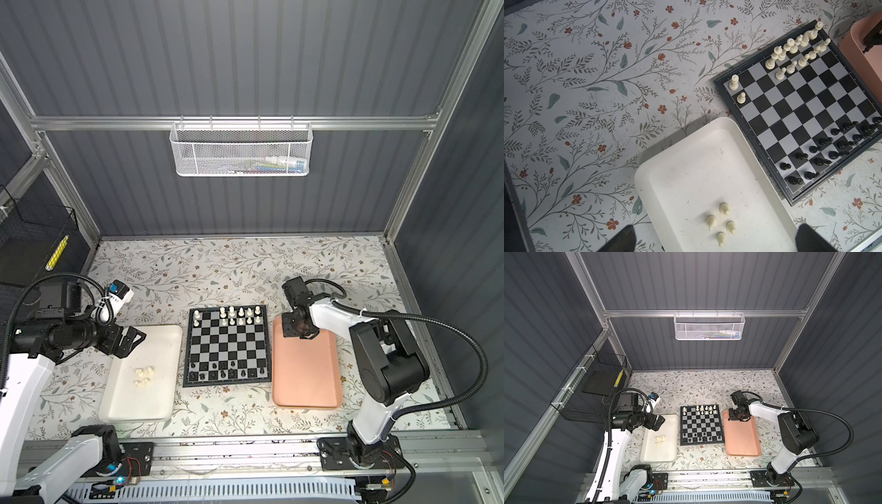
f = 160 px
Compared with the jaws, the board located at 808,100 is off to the right.
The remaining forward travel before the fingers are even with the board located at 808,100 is 0.242 m.
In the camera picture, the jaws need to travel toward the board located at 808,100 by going up.
